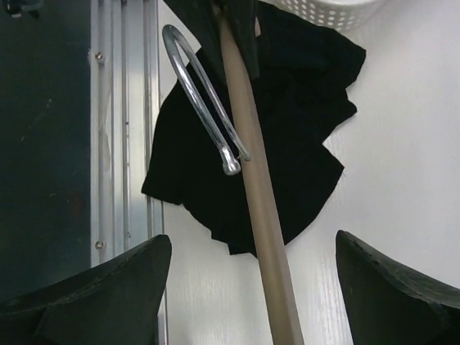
Find the distance between the white basket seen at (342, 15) and the camera. Tell me briefly. The white basket is at a depth of 34.6 cm.
How far do I shift left or right to line up with the white basket? Use a full sentence. The lateral offset of the white basket from the gripper fingertips is 9.2 cm right.
